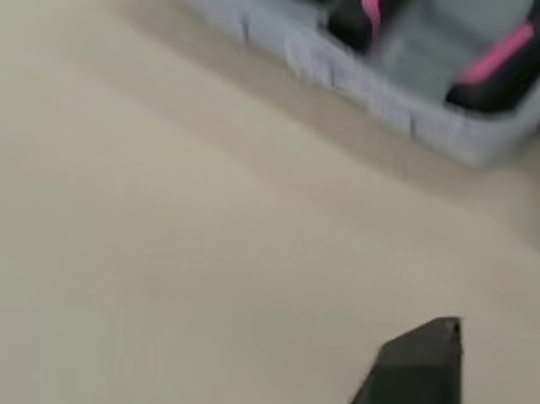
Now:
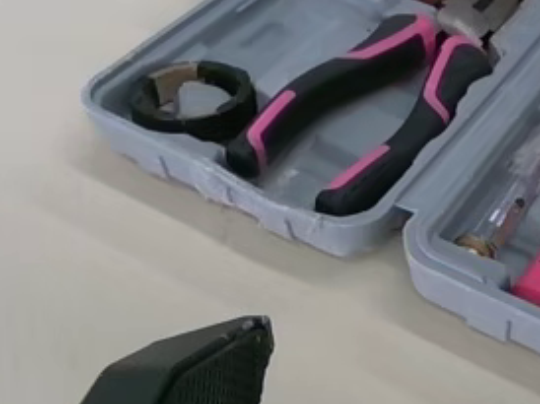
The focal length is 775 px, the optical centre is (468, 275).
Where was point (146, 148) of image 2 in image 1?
[225, 5]
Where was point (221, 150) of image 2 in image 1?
[321, 16]
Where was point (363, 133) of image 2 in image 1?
[486, 3]
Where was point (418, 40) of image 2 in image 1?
out of view
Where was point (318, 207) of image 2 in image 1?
[451, 104]
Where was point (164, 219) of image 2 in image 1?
[247, 98]
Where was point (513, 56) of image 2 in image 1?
out of view
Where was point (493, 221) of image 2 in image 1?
out of view
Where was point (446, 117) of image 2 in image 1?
out of view
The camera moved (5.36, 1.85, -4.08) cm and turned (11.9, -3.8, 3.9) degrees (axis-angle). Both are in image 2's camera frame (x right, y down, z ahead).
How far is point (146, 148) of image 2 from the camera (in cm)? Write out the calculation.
Same point in image 1: (225, 5)
Lens distortion: small
Corrected for the turn = (225, 5) rotated by (-11.9, 3.8, -3.9) degrees = (279, 193)
Parallax in x = 279 - 146 = 133 px
Pixels from centre = 279 - 468 = -189 px
Depth = (focal length * move right - pixels from centre * move ahead) / parallax = (775 * 5.36 - (-189) * (-4.08)) / 133 = (4154 - 771.12) / 133 = 3382.88 / 133 = 25.4 cm
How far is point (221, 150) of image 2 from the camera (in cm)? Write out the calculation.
Same point in image 1: (321, 16)
Lens distortion: small
Corrected for the turn = (321, 16) rotated by (-11.9, 3.8, -3.9) degrees = (368, 195)
Parallax in x = 368 - 221 = 147 px
Pixels from centre = 368 - 468 = -100 px
Depth = (focal length * move right - pixels from centre * move ahead) / parallax = (775 * 5.36 - (-100) * (-4.08)) / 147 = (4154 - 408) / 147 = 3746 / 147 = 25.5 cm
